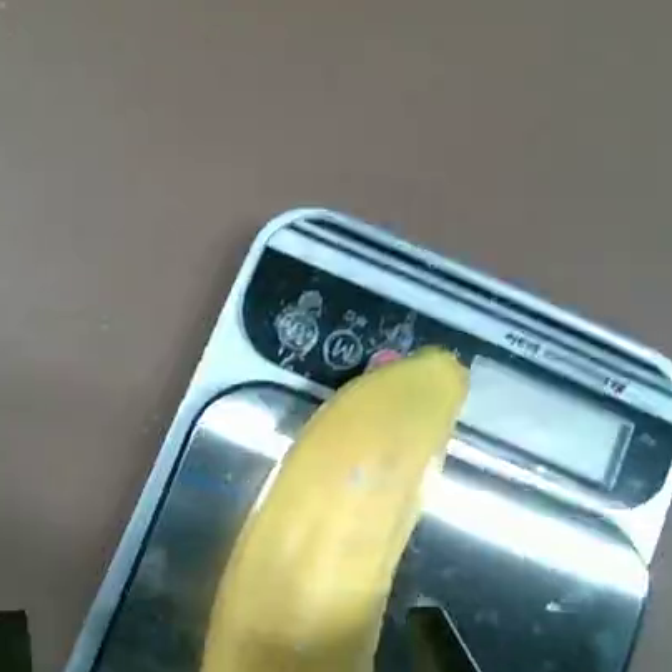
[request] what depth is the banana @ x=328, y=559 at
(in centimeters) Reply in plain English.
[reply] About 14.8 centimeters from the camera.
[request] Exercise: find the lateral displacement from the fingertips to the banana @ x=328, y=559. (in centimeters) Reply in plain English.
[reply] About 2.4 centimeters right, I think.
